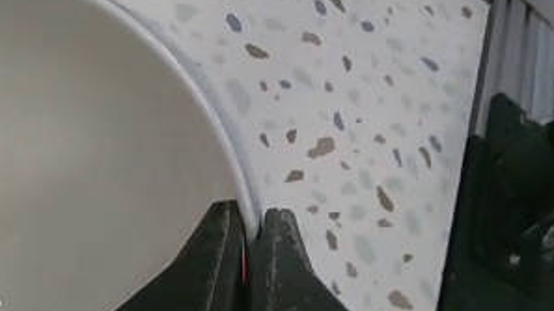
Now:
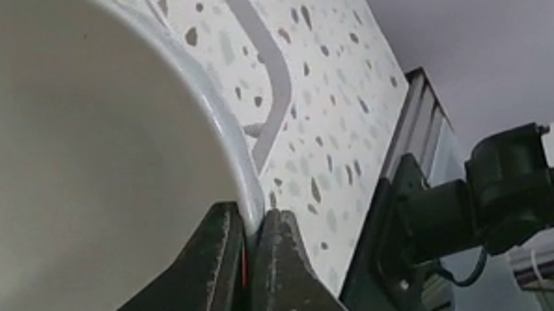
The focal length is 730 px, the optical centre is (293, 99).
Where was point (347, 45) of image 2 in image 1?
[397, 3]
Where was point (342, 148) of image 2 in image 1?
[410, 131]
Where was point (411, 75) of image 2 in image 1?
out of view
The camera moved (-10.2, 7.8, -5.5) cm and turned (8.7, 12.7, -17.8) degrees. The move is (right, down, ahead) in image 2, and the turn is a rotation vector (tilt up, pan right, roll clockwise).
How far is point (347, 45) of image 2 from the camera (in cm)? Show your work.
Same point in image 1: (397, 3)
Lens distortion: small
With the camera's turn undone = (397, 3) rotated by (-8.7, -12.7, 17.8) degrees = (243, 124)
Disparity in x = 243 - 347 = -104 px
Pixels from centre = 243 - 293 = -50 px
Depth = (focal length × move right - pixels from centre × move ahead) / disparity = (730 × (-10.2) - (-50) × (-5.5)) / (-104) = (-7446 - 275) / (-104) = -7721 / (-104) = 74.2 cm
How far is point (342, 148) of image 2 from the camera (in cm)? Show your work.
Same point in image 1: (410, 131)
Lens distortion: small
With the camera's turn undone = (410, 131) rotated by (-8.7, -12.7, 17.8) degrees = (217, 251)
Disparity in x = 217 - 342 = -125 px
Pixels from centre = 217 - 293 = -76 px
Depth = (focal length × move right - pixels from centre × move ahead) / disparity = (730 × (-10.2) - (-76) × (-5.5)) / (-125) = (-7446 - 418) / (-125) = -7864 / (-125) = 62.9 cm
